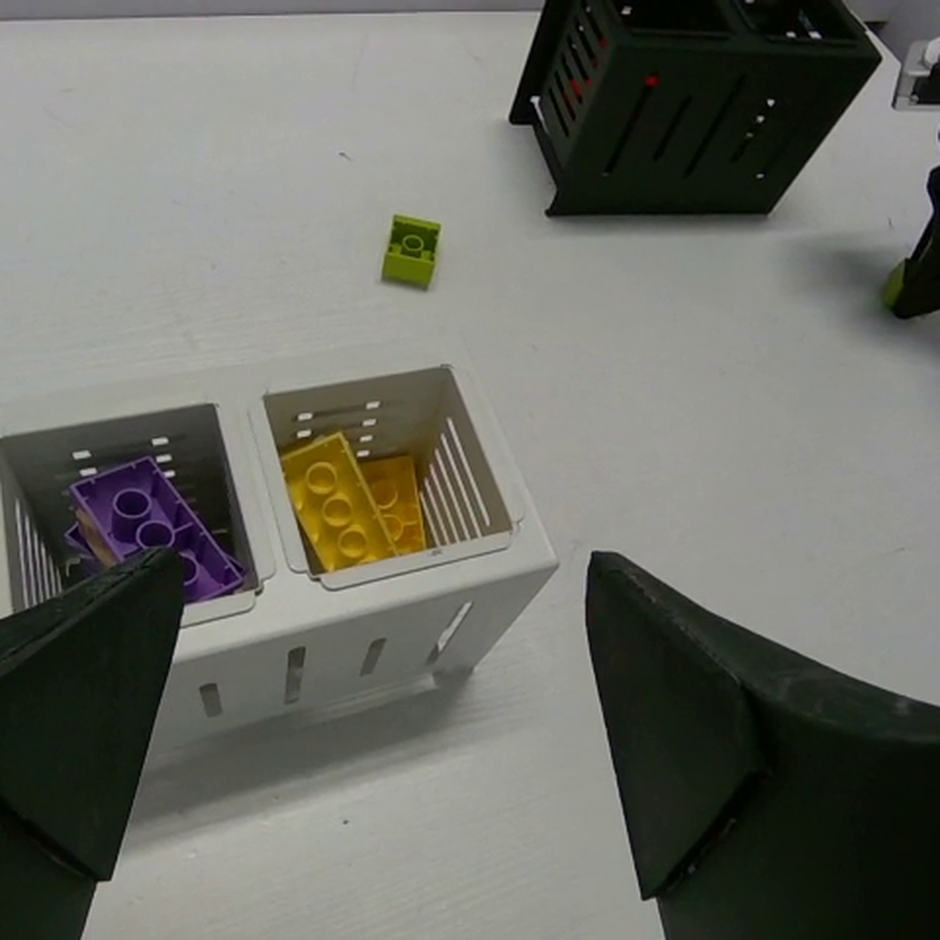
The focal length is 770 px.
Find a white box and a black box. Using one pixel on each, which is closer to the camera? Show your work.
White box: at (302, 637), depth ≈ 24.8 cm
Black box: at (664, 106), depth ≈ 48.2 cm
Depths: 24.8 < 48.2
Closer to the camera: white box
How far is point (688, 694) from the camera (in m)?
0.094
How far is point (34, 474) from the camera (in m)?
0.274
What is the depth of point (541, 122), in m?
0.575
